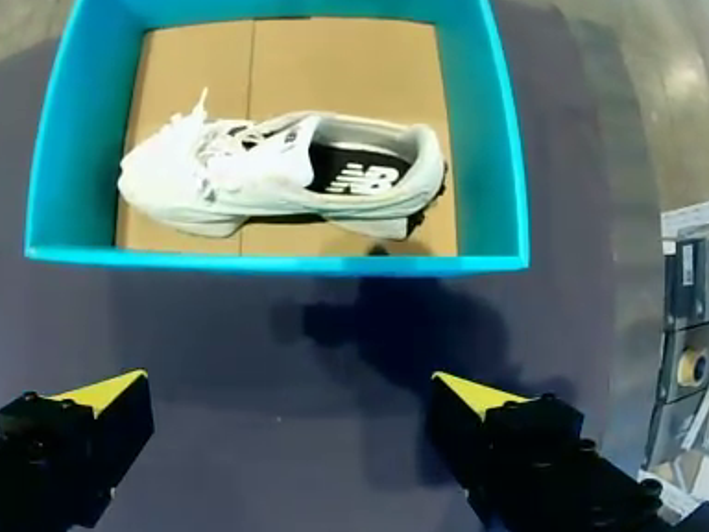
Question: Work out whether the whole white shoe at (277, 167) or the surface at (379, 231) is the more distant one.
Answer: The farther one is the surface at (379, 231).

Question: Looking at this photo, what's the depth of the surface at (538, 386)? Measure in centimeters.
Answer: The surface at (538, 386) sits about 38.4 cm away.

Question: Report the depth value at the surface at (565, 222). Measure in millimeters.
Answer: 392 mm.

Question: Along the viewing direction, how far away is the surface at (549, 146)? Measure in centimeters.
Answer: Its depth is about 39.4 cm.

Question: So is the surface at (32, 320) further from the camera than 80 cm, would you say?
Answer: No

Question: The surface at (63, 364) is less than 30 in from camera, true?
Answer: Yes

